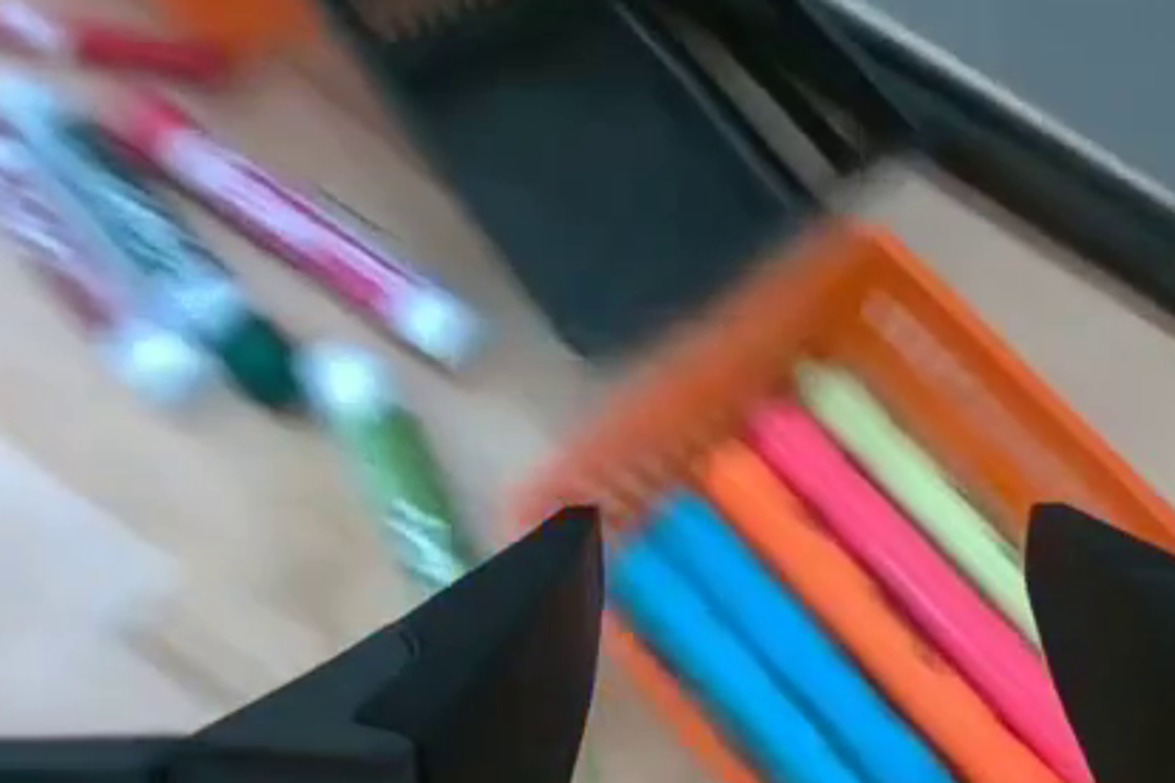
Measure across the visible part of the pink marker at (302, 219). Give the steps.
True span: about 1.8 cm
Edge pixels: (279, 255), (317, 198)
Apparent span = sqrt((317 - 279)^2 + (255 - 198)^2) = 69 px
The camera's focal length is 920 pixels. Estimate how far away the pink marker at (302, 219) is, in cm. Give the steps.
Distance from the camera = focal length * true span / apparent span = 920 * 1.8 / 69 = 24.0 cm
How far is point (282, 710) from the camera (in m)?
0.061
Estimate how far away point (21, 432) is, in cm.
23.0
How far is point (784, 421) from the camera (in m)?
0.237
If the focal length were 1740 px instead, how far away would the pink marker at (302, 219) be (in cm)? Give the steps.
Distance from the camera = focal length * true span / apparent span = 1740 * 1.8 / 69 = 45.4 cm
